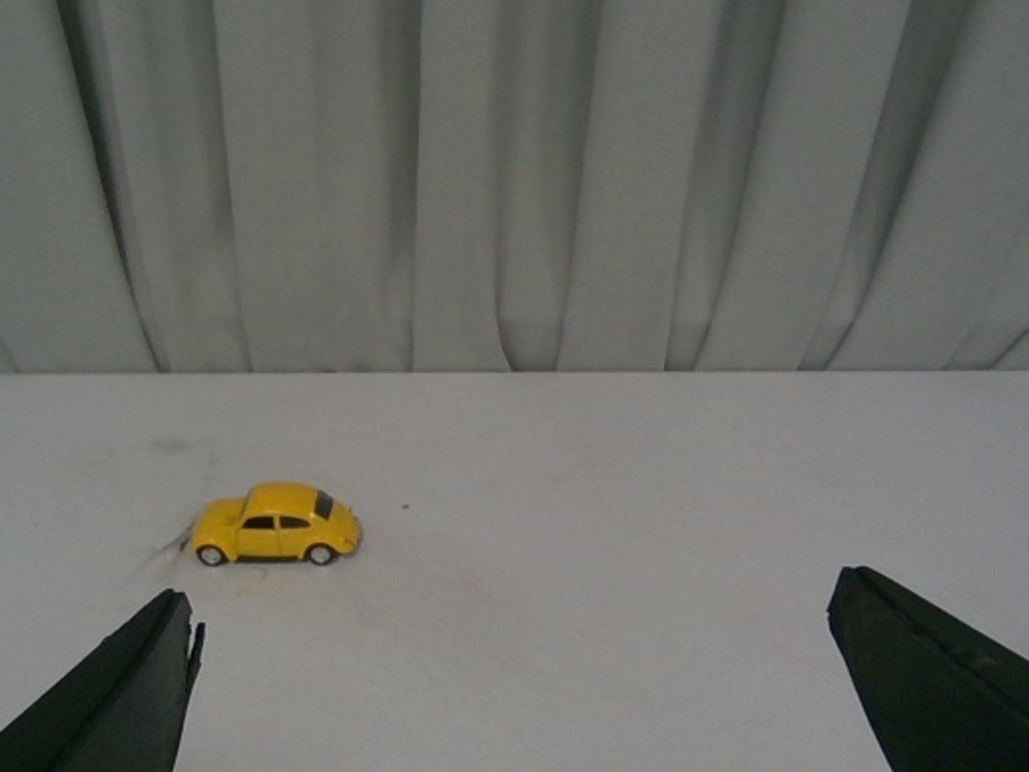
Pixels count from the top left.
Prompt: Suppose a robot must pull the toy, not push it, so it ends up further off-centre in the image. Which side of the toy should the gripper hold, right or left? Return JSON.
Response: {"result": "left"}

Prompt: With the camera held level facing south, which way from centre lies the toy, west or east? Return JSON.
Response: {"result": "east"}

